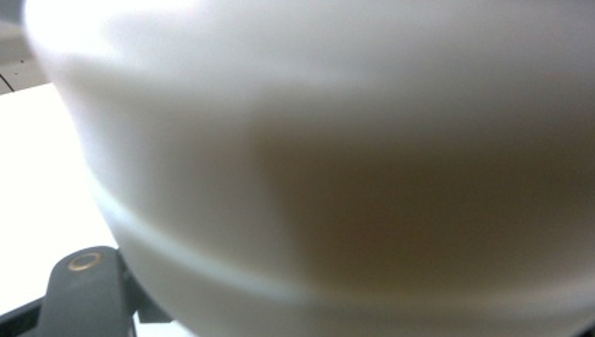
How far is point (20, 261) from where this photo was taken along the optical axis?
131 mm

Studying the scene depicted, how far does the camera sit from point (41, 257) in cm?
12.5

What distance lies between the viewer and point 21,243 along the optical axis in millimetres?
139

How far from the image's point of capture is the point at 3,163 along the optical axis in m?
0.18
